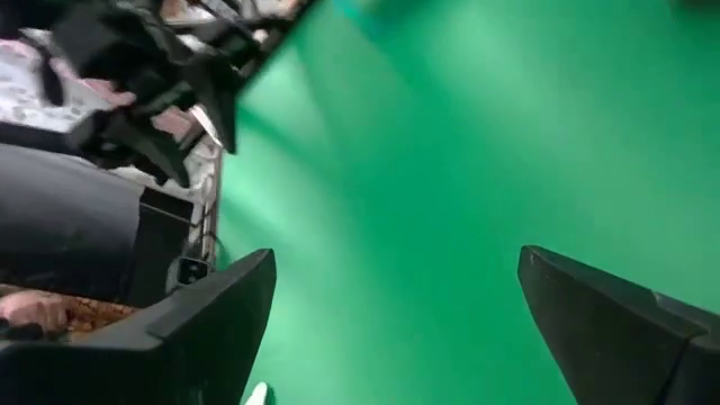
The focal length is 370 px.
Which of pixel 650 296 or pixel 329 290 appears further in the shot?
pixel 329 290

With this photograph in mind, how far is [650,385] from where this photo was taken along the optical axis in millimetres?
63

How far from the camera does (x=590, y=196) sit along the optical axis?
221 millimetres

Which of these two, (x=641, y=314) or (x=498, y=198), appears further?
(x=498, y=198)

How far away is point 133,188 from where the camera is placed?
2846 millimetres

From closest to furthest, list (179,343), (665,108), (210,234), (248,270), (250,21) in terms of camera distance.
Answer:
(179,343)
(248,270)
(665,108)
(210,234)
(250,21)

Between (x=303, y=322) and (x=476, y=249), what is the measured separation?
18.5cm

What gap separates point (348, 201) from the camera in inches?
15.00

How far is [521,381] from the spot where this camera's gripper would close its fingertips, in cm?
15.7

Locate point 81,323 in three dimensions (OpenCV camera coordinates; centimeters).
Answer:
(-80.2, 34.1, 104.8)

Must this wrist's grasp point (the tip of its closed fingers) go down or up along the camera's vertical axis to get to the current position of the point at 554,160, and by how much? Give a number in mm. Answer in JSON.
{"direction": "up", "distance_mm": 49}

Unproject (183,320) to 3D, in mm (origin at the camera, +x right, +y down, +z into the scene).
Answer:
(-31, 21, 65)

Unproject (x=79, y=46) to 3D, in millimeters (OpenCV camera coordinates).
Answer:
(-199, -112, 258)

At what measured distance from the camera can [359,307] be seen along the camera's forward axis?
1.026ft

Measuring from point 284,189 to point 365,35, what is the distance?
23.9 cm

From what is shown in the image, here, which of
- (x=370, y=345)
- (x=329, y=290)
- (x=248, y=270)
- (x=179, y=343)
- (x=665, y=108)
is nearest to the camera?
(x=179, y=343)

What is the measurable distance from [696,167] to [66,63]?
0.40 m

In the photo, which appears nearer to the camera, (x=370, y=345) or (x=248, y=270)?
(x=248, y=270)

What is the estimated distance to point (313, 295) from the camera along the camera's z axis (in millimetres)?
359

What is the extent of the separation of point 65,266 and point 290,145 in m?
2.56

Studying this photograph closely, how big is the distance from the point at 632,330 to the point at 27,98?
3471 millimetres

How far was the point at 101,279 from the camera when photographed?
7.971ft

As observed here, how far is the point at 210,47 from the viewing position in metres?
0.30

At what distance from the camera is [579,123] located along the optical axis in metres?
0.24

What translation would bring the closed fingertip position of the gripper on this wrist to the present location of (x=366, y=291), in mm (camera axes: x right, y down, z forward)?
(-5, 56, 206)

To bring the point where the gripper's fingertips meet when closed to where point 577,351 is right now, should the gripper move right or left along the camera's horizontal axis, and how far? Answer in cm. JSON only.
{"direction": "right", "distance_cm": 3.8}
